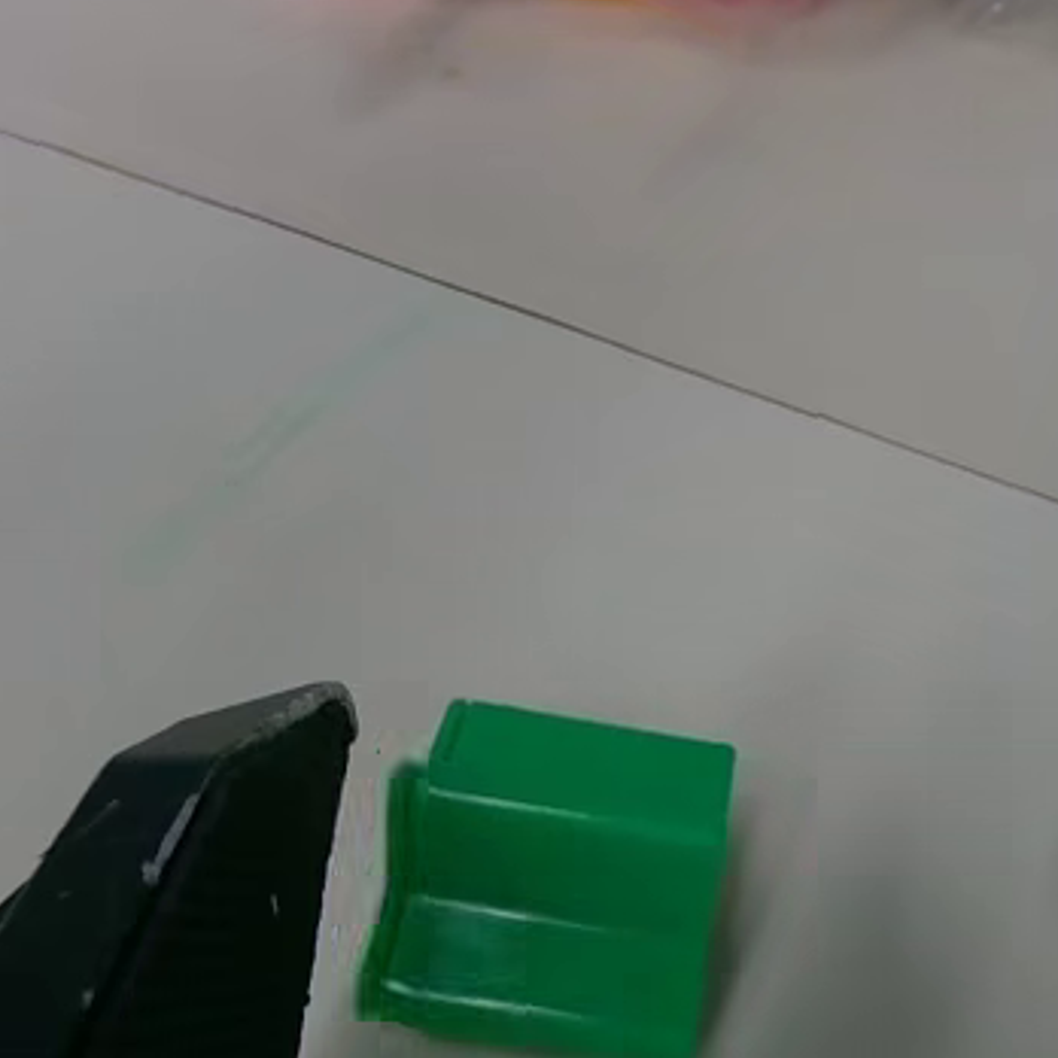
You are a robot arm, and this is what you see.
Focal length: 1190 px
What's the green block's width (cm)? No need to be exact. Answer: about 3 centimetres
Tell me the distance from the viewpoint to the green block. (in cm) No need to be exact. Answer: about 11 centimetres
